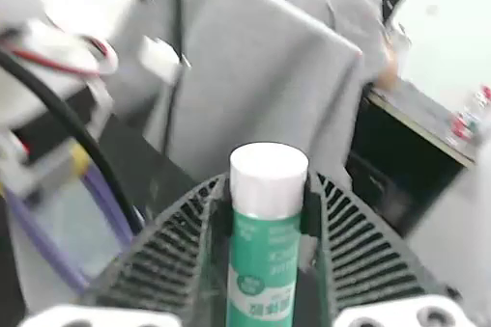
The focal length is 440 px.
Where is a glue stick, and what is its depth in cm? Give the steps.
Location: (267, 268)
Edges: (230, 242), (299, 244)
Size in pixels = √((299 − 230)² + (244 − 242)²) = 69 px
Real size ≈ 2.0 cm
Depth = focal length × real size / size in pixels = 440 × 2.0 / 69 = 12.8 cm
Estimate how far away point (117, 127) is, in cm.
56.4
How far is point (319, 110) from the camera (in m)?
0.772
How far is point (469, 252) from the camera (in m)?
1.482
